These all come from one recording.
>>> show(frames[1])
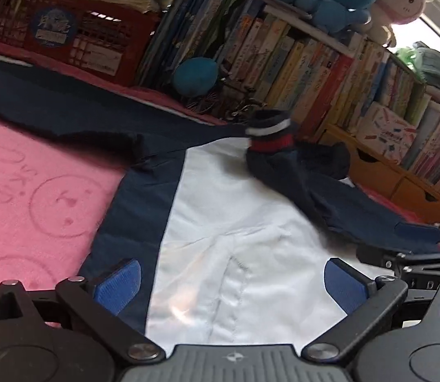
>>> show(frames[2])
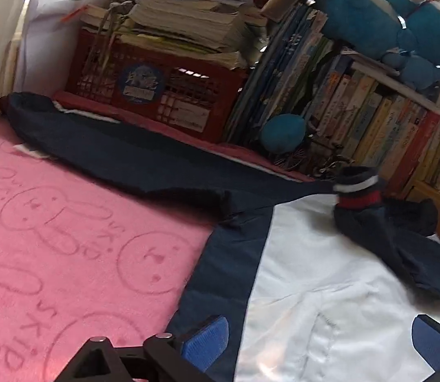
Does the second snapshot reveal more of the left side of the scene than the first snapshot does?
Yes
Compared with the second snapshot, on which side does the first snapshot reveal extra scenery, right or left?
Right
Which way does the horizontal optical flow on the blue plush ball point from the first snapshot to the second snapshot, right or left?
Right
